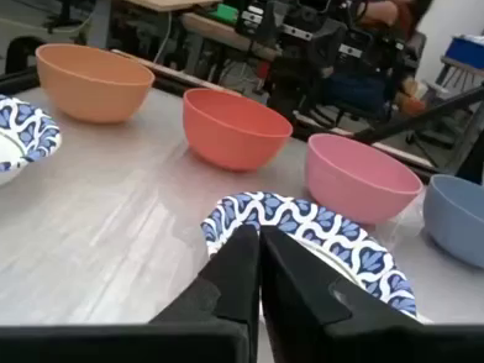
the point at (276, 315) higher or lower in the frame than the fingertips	Lower.
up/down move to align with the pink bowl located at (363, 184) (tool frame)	11.6 cm down.
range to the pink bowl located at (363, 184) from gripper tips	39.3 cm.
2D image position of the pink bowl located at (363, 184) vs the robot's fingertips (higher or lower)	Higher.
